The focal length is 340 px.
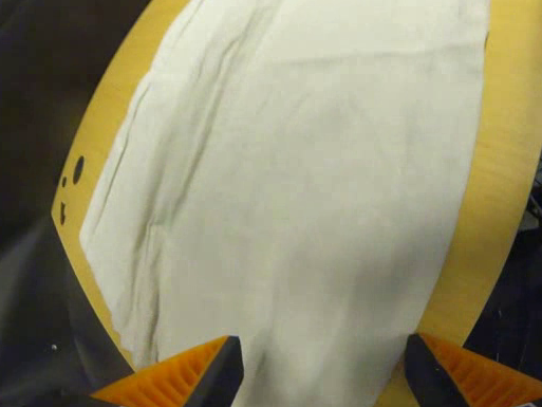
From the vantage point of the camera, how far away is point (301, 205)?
0.199 metres

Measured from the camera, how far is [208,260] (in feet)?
0.798

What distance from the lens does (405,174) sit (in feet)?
0.529

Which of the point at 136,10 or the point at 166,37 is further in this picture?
the point at 136,10

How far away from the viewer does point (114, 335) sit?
1.045ft

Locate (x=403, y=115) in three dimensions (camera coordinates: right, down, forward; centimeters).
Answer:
(7.1, -5.5, 16.8)

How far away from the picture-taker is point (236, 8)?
11.98 inches

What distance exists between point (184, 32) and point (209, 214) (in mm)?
299

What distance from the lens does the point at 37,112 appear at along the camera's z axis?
0.535 meters

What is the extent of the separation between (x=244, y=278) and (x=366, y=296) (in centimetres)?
8.6

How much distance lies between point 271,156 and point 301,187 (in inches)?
1.50

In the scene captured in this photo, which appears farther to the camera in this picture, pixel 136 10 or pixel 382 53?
pixel 136 10

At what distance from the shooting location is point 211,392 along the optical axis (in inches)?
4.07

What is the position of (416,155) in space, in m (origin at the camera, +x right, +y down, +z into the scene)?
(0.074, -0.027, 0.159)

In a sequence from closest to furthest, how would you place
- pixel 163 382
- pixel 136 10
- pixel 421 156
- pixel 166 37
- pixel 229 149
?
pixel 163 382 → pixel 421 156 → pixel 229 149 → pixel 166 37 → pixel 136 10

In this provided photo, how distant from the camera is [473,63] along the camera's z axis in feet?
0.472

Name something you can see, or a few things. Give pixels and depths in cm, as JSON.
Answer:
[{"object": "trousers", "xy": [302, 151], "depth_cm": 20.8}]

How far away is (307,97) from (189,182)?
0.128 m
